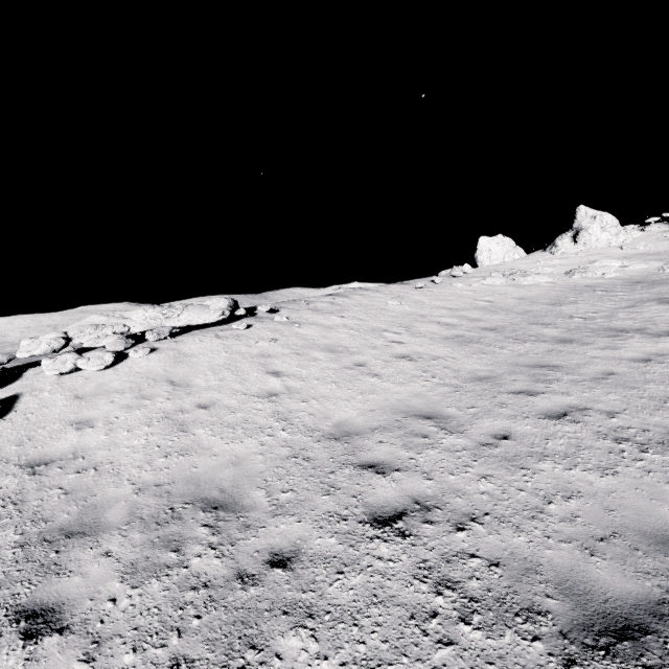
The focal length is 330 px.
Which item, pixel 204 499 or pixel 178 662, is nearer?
pixel 178 662

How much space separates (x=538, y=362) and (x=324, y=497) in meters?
7.28

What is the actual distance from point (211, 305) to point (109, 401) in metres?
5.84

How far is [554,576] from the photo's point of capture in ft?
11.0

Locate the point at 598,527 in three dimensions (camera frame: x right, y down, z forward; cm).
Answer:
(305, 223, 386)

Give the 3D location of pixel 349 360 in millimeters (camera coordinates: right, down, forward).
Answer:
(432, 730, 9531)

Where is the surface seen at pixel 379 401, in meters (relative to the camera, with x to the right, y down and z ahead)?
(1.02, 1.51, 7.51)

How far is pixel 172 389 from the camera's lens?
25.8 feet

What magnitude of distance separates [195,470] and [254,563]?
2224 mm

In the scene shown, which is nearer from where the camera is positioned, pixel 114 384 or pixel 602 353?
pixel 114 384

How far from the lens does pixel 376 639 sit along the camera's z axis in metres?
2.93

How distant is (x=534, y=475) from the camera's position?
15.8 feet

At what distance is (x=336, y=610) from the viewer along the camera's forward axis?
319cm

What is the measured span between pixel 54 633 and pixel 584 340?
500 inches

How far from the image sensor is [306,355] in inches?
387

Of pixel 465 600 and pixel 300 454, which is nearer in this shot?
pixel 465 600

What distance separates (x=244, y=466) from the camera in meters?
5.50

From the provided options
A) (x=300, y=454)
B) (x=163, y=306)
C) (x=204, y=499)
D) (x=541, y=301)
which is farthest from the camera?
(x=541, y=301)

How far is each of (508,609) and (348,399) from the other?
190 inches

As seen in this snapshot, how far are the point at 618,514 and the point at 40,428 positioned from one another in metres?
9.57

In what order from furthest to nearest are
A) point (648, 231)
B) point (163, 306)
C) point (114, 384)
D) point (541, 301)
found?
point (648, 231)
point (541, 301)
point (163, 306)
point (114, 384)

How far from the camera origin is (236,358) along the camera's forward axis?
9578mm

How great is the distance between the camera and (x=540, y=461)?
5.08 meters
